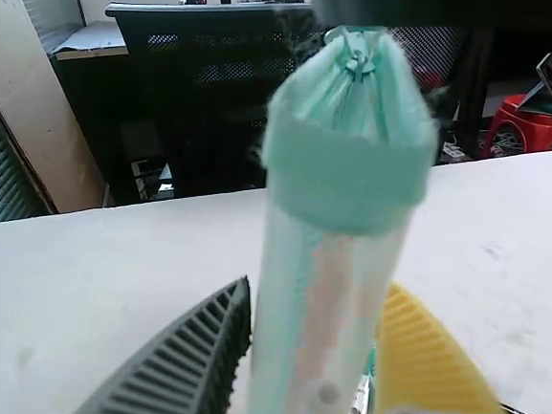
Straight-line distance, the spot at pixel <94, 340> to the spot at pixel <174, 39>?
[A] 608 mm [B] 322 mm
B
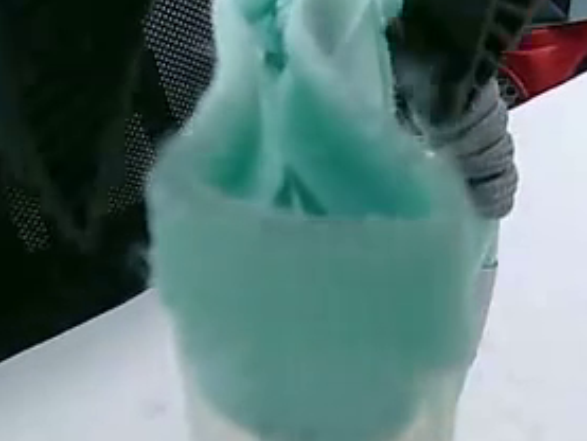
Straight-line distance, the spot at pixel <58, 308> to the spot at pixel <96, 54>?
[A] 536 mm [B] 825 mm
A
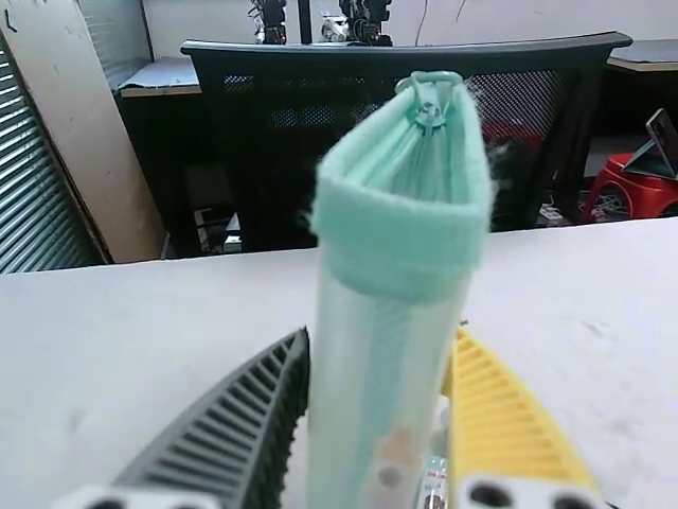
Straight-line distance, the spot at pixel <106, 181> to the spot at pixel <606, 107>?
[A] 2970 mm [B] 1880 mm
B
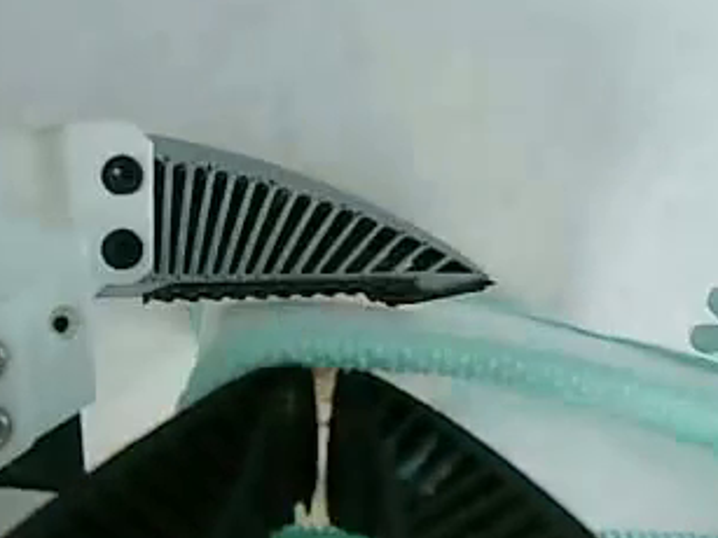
Straight-line distance, the spot at pixel <129, 352> to the spot at pixel <333, 536>?
[A] 734 mm [B] 168 mm [C] 351 mm
B
